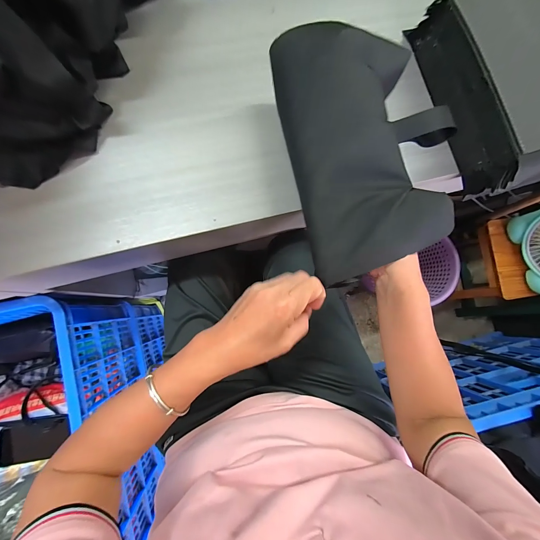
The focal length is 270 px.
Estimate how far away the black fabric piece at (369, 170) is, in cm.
29.8
